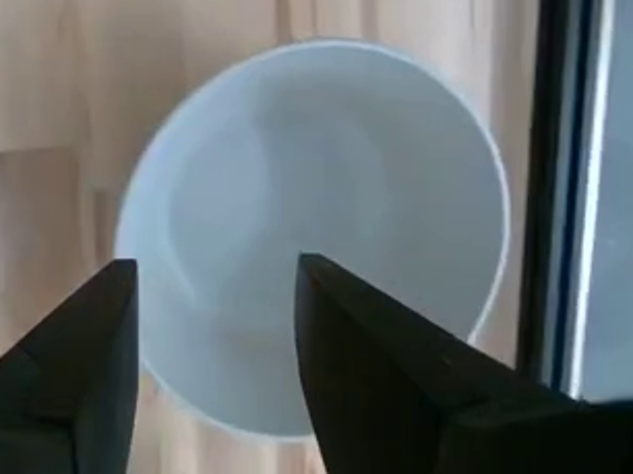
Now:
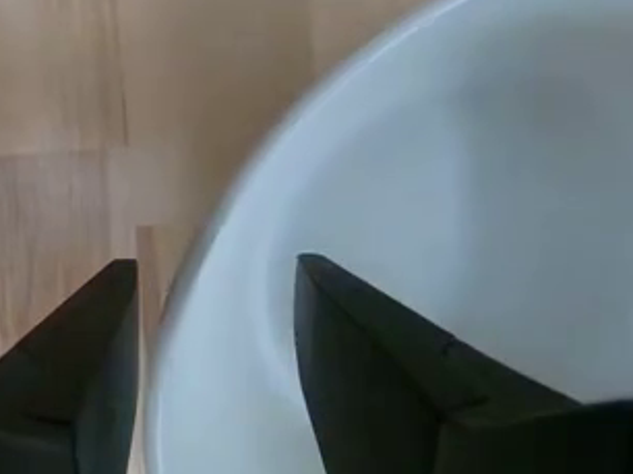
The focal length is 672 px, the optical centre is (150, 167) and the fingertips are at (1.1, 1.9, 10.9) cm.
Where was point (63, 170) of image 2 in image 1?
[52, 157]
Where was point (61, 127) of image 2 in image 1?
[51, 133]
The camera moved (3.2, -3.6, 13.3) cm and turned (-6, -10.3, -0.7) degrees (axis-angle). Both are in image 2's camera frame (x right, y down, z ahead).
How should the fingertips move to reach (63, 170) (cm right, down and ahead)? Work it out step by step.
Same point in image 1: (52, 157)
Lens distortion: small
With the camera's turn undone = (52, 157) rotated by (6, 10.3, 0.7) degrees = (174, 86)
Parallax in x = 174 - 63 = 111 px
Pixels from centre = 174 - 150 = 24 px
Depth = (focal length · move right - pixels from centre · move ahead) / parallax = (672 · 3.2 - 24 · 13.3) / 111 = (2150.4 - 319.2) / 111 = 1831.2 / 111 = 16.5 cm
Right of the camera = (x - centre x) · depth / focal length = (63 - 150) · 16.5 / 672 = -2.1 cm
Down from the camera = (y - centre y) · depth / focal length = (170 - 167) · 16.5 / 672 = 0.1 cm
Offset = (right, down, depth) - fingertips = (-2.1, 0.1, 16.5) - (1.1, 1.9, 10.9) = (-3.2, -1.8, 5.6) cm
Between the fingers? no
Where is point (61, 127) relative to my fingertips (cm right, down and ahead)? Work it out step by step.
Same point in image 1: (51, 133)
Lens distortion: small
With the camera's turn undone = (51, 133) rotated by (6, 10.3, 0.7) degrees = (173, 62)
Parallax in x = 173 - 61 = 112 px
Pixels from centre = 173 - 150 = 23 px
Depth = (focal length · move right - pixels from centre · move ahead) / parallax = (672 · 3.2 - 23 · 13.3) / 112 = (2150.4 - 305.9) / 112 = 1844.5 / 112 = 16.5 cm
Right of the camera = (x - centre x) · depth / focal length = (61 - 150) · 16.5 / 672 = -2.2 cm
Down from the camera = (y - centre y) · depth / focal length = (127 - 167) · 16.5 / 672 = -1.0 cm
Offset = (right, down, depth) - fingertips = (-2.2, -1.0, 16.5) - (1.1, 1.9, 10.9) = (-3.3, -2.9, 5.6) cm
Between the fingers? no
